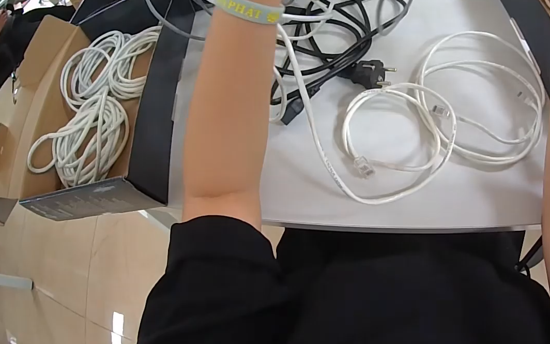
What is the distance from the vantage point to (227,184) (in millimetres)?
262

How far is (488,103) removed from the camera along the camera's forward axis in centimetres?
29.7

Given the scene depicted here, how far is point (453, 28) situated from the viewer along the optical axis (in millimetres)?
345

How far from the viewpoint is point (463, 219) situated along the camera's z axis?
0.843 ft

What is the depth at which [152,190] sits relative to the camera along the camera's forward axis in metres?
0.33

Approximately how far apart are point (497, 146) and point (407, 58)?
0.508 ft

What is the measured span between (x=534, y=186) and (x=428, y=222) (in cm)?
12.4

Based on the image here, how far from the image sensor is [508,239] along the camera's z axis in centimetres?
30.5

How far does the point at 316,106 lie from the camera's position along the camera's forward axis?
347mm

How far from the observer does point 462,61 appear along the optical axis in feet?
1.04

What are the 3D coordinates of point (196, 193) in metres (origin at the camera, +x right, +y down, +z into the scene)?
(-0.069, 0.019, 0.268)

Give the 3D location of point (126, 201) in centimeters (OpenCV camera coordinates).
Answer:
(-16.3, 3.3, 31.7)

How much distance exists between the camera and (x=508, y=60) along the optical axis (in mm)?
301

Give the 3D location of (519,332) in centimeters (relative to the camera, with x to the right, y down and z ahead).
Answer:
(16.7, 12.8, 16.1)
